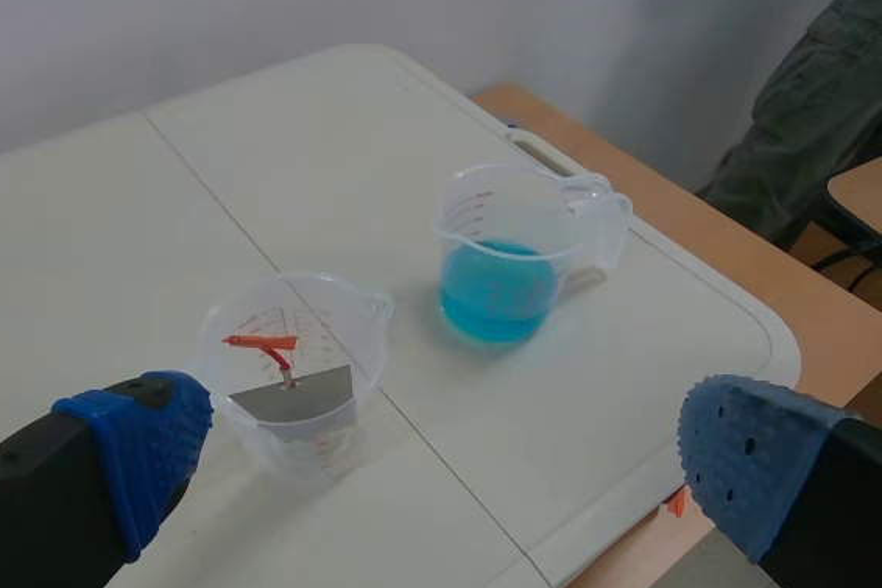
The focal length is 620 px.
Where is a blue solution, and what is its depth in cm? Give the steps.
Location: (496, 297)
Opposite edges: (443, 280), (551, 302)
Apparent size = sqrt((551 - 443)^2 + (302 - 280)^2) = 110 px
True size ≈ 7.1 cm
Distance from the camera = focal length * true size / apparent size = 620 * 7.1 / 110 = 40.0 cm
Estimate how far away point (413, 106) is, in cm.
58.7
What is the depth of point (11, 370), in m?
0.384
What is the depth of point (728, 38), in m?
1.488
